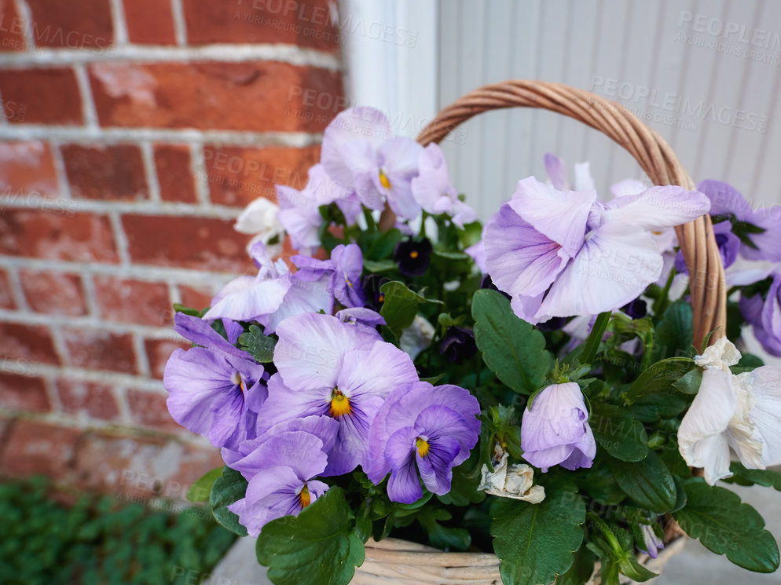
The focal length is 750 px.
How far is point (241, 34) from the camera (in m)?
0.520
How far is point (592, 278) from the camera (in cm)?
24.4
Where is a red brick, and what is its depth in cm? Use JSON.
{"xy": [218, 96], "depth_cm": 53.9}
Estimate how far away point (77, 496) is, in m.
0.698
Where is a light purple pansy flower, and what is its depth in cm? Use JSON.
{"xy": [581, 246], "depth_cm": 25.2}
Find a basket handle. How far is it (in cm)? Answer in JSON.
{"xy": [641, 154], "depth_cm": 30.9}
